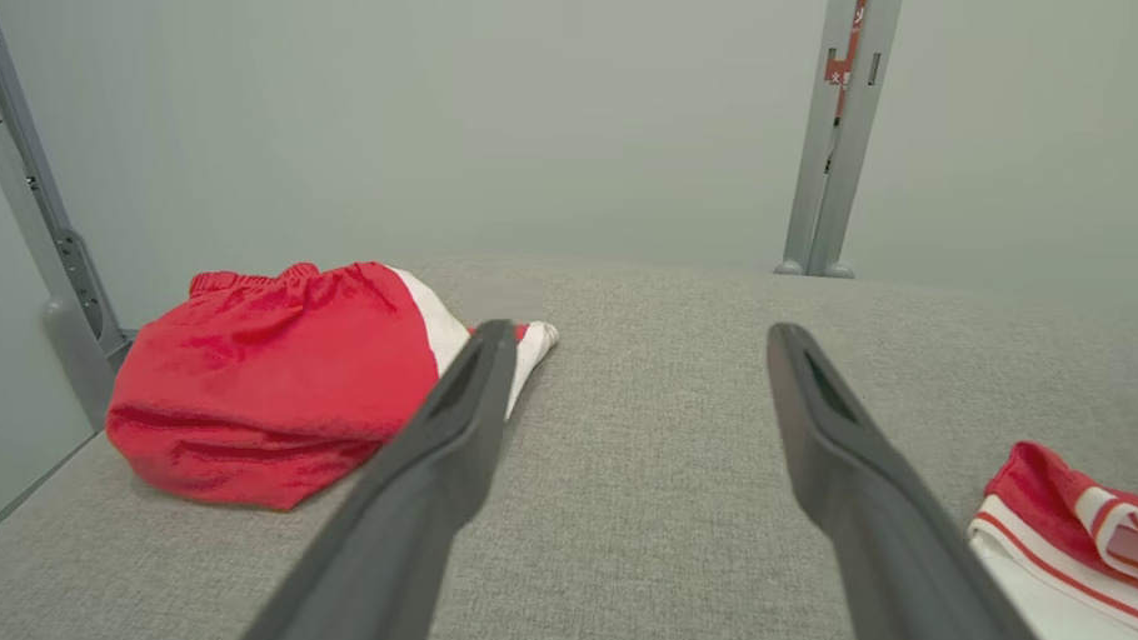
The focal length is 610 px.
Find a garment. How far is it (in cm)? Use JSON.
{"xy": [280, 374], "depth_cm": 28.2}
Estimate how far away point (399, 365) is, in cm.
28.2
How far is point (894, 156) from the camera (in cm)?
71.7
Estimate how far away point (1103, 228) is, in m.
0.736
